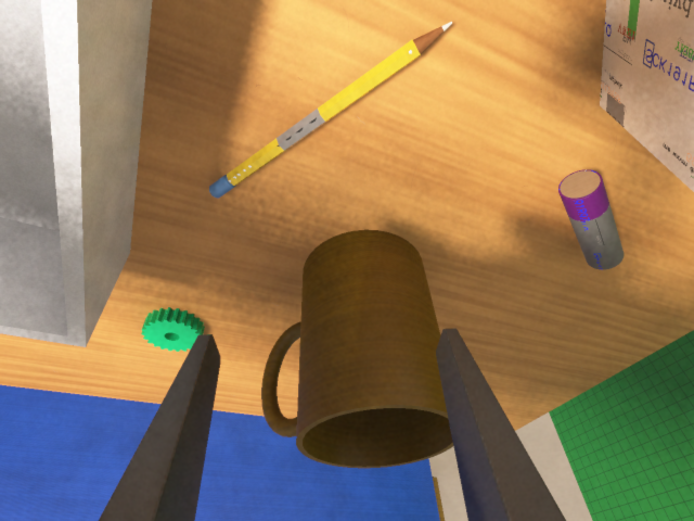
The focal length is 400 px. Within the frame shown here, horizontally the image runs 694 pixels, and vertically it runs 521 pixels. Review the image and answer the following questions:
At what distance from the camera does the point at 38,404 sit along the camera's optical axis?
50.1cm

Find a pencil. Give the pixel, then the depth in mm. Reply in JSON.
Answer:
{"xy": [328, 111], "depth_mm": 181}

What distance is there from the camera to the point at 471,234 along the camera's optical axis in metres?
0.25

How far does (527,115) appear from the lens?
195 millimetres

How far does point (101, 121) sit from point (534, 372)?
0.40 metres

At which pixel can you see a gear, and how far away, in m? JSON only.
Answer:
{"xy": [171, 329], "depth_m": 0.289}

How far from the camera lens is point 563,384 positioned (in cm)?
41.0

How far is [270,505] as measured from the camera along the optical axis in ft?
1.73

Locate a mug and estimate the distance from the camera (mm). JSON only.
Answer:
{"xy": [363, 357], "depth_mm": 183}

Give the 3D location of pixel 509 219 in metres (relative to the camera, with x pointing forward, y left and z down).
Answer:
(0.243, -0.099, -0.025)

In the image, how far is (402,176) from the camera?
217 mm

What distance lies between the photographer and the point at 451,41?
6.65 inches

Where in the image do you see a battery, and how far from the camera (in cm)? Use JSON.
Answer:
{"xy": [592, 218], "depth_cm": 21.7}

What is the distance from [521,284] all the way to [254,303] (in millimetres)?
194

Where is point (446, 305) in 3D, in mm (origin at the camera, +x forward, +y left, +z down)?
(303, -75, 34)

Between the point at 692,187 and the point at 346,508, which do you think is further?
the point at 346,508

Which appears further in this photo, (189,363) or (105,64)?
(105,64)

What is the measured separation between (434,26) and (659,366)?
53.0 cm

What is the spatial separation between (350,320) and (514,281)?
0.15 m

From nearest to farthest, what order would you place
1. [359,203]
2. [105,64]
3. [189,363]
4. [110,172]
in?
[189,363], [105,64], [110,172], [359,203]

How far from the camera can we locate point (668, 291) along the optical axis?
0.30m
